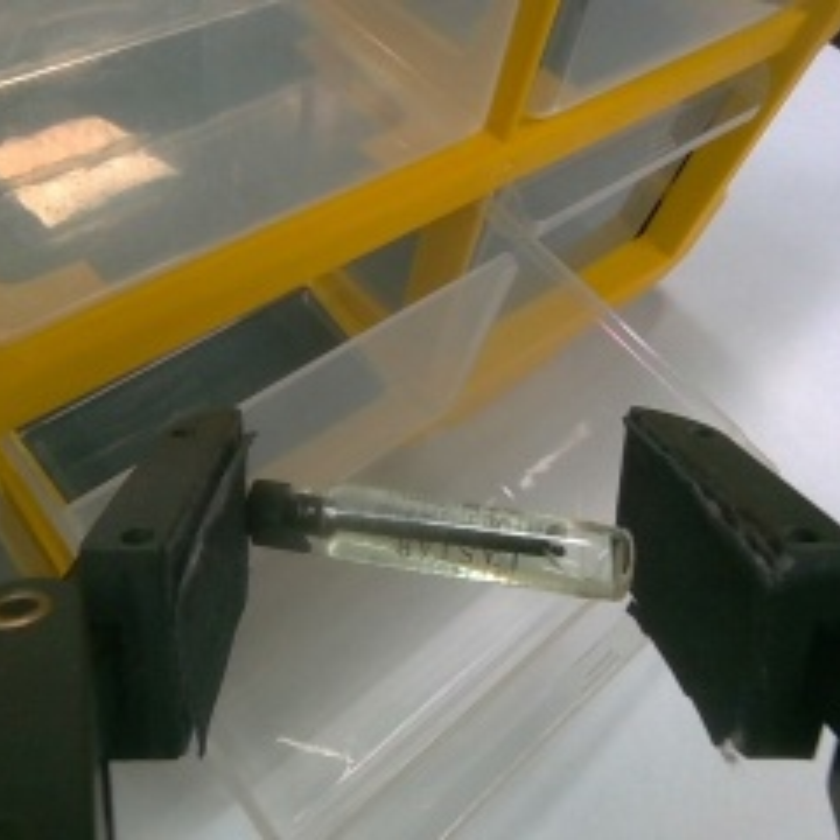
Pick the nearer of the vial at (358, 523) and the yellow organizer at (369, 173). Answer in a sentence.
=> Of the vial at (358, 523) and the yellow organizer at (369, 173), the one in front from the camera's view is the vial.
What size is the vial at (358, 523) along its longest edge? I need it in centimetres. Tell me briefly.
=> Along its longest axis, the vial at (358, 523) measures 4.4 cm.
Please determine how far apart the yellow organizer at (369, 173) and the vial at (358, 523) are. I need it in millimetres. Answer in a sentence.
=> The Euclidean distance from the yellow organizer at (369, 173) to the vial at (358, 523) measures 88 mm.
